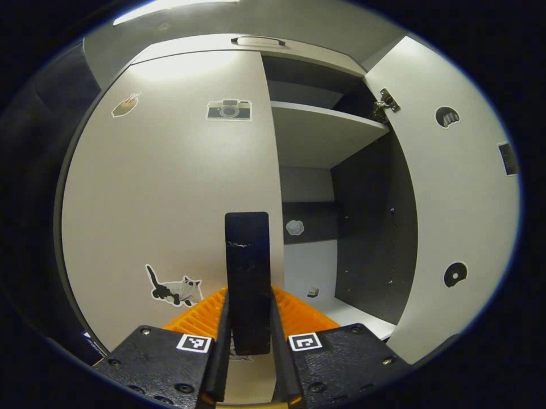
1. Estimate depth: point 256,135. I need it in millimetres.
167 mm
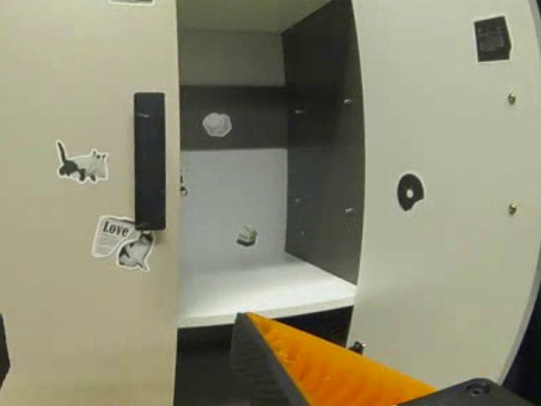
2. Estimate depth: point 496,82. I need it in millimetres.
337 mm
